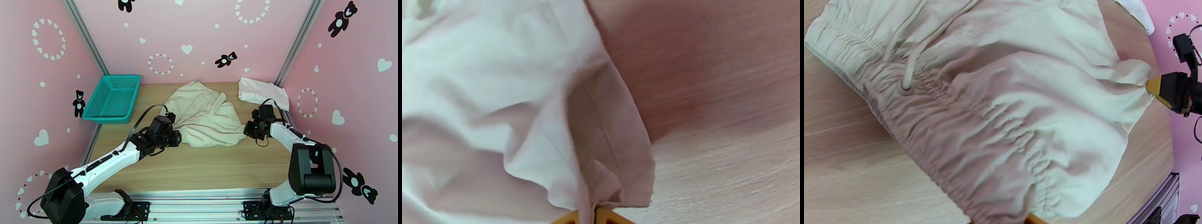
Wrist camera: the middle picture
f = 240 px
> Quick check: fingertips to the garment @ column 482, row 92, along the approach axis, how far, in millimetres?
Approx. 89 millimetres.
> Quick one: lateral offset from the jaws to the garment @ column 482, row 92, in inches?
3.1 inches to the left, more or less.
